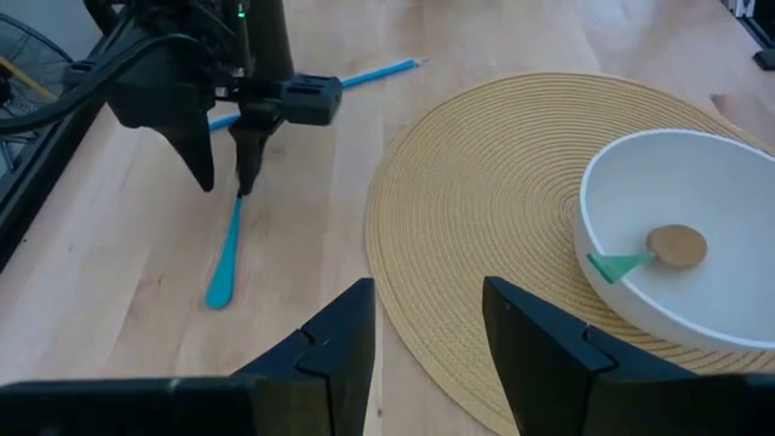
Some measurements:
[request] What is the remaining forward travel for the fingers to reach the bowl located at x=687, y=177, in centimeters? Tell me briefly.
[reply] Roughly 18.2cm ahead of the tips.
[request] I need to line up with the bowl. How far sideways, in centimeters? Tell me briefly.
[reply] Maybe 20.6cm to the right.
